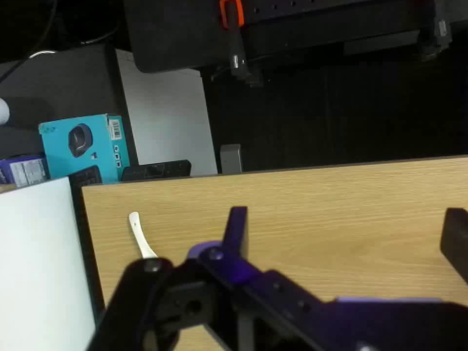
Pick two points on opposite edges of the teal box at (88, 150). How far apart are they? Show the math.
Physical size ≈ 17.7 cm
Edges: (45, 156), (126, 145)
Apparent size = √((126 − 45)² + (156 − 145)²) = 82 px
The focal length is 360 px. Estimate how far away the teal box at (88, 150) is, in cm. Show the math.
Distance from the camera = focal length × physical size / apparent size = 360 × 17.7 / 82 = 77.7 cm
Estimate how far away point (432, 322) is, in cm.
8.9
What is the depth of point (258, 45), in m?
0.52
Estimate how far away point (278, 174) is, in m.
0.57
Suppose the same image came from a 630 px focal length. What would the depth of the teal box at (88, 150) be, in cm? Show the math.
Distance from the camera = focal length × physical size / apparent size = 630 × 17.7 / 82 = 136.0 cm
